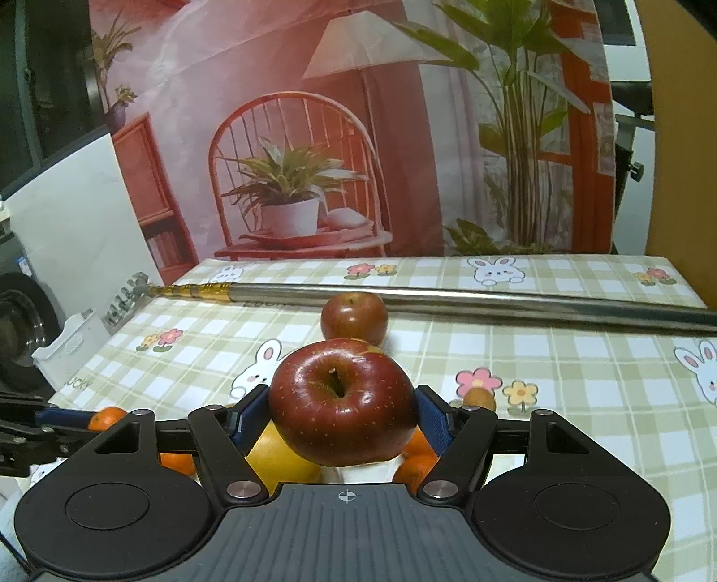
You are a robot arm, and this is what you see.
How far into the scene is pixel (565, 370), counting from the camera?
25.5 centimeters.

Which is nearer in depth, pixel (124, 335) or pixel (427, 347)?
Pixel (427, 347).

Does the camera see pixel (207, 112) from a shorter distance than pixel (379, 78)? (yes/no)
No.

